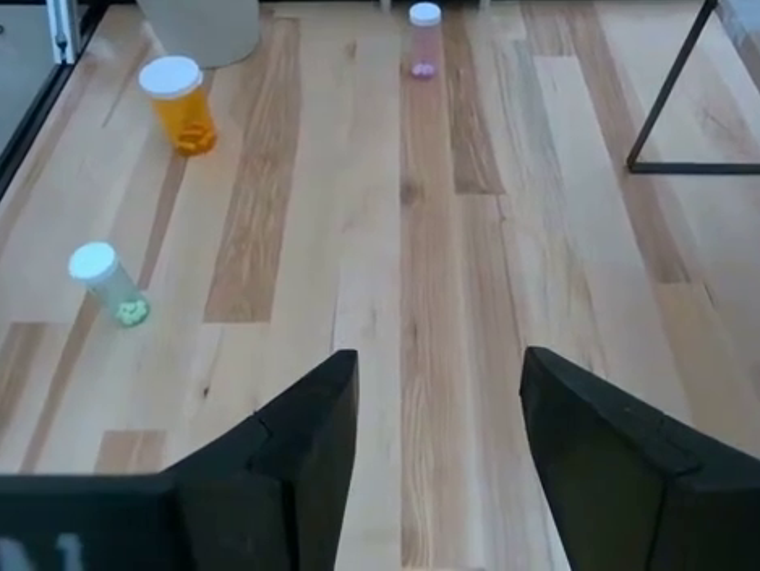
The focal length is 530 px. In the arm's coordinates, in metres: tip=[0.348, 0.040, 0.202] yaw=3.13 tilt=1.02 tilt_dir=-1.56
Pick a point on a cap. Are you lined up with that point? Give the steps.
Cap: at (91, 261)
Where the gripper would land if lowered vertically: (426, 562)
Gap right in the picture ≈ -0.192 m
Gap up in the picture ≈ 0.143 m
Picture right, in the arm's axes = (cos(yaw), sin(yaw)) = (cos(3.13), sin(3.13)) = (-1.000, 0.012)
Picture up, in the arm's axes = (-sin(yaw), cos(yaw)) = (-0.012, -1.000)
Move = gap right × picture right + gap up × picture up = -0.192 × (-1.000, 0.012) + 0.143 × (-0.012, -1.000) = (0.190, -0.145) m
New position = tip + move = (0.348, 0.040) + (0.190, -0.145) = (0.538, -0.105) m
Distance to move = √(0.190² + (-0.145)²) = 0.239 m
Lined up (within 0.02 m)? 0.239 ≥ 0.02, so no
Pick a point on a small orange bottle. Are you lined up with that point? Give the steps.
Small orange bottle: at (170, 75)
Where the gripper would land if lowered vertically: (426, 562)
Gap right in the picture ≈ -0.185 m
Gap up in the picture ≈ 0.314 m
Picture right, in the arm's axes = (cos(yaw), sin(yaw)) = (cos(3.13), sin(3.13)) = (-1.000, 0.012)
Picture up, in the arm's axes = (-sin(yaw), cos(yaw)) = (-0.012, -1.000)
Move = gap right × picture right + gap up × picture up = -0.185 × (-1.000, 0.012) + 0.314 × (-0.012, -1.000) = (0.181, -0.316) m
New position = tip + move = (0.348, 0.040) + (0.181, -0.316) = (0.529, -0.276) m
Distance to move = √(0.181² + (-0.316)²) = 0.364 m
Lined up (within 0.02 m)? 0.364 ≥ 0.02, so no
